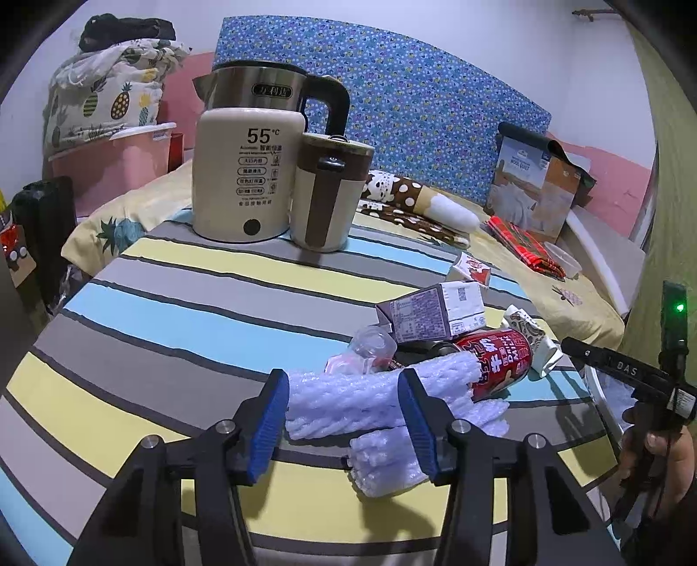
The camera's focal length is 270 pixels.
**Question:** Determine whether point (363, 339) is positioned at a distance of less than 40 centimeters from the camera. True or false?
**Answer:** true

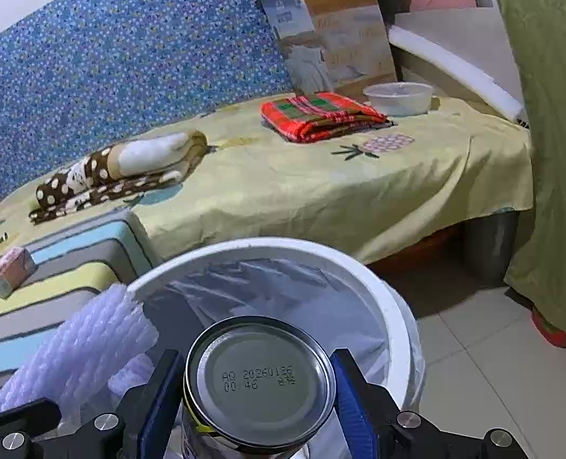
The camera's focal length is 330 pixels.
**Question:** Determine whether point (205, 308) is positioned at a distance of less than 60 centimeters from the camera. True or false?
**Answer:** true

